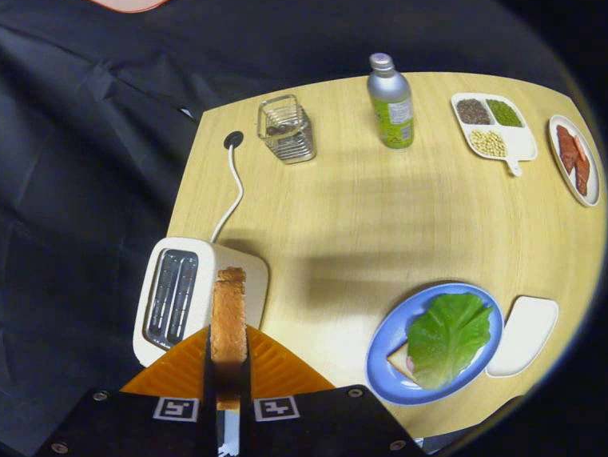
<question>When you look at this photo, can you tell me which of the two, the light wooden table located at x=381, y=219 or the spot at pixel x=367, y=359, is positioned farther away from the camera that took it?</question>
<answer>The light wooden table located at x=381, y=219.</answer>
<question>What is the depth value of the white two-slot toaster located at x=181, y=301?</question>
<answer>Around 30.0 centimetres.</answer>
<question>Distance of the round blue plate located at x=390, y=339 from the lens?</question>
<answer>Around 34.1 centimetres.</answer>
